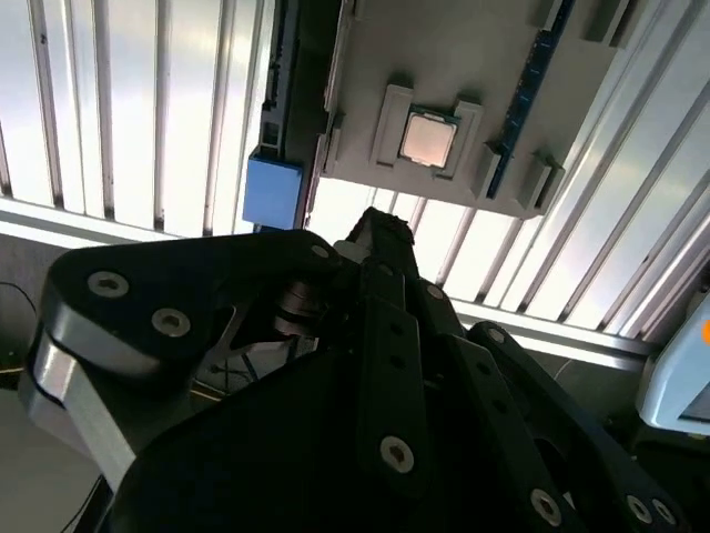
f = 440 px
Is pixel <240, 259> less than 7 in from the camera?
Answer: yes
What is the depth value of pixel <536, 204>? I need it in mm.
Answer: 312
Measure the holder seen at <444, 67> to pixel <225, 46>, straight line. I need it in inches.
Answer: 5.7
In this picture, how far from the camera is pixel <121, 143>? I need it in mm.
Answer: 325
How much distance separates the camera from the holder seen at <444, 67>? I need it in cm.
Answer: 28.2
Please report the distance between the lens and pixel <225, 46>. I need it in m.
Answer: 0.289
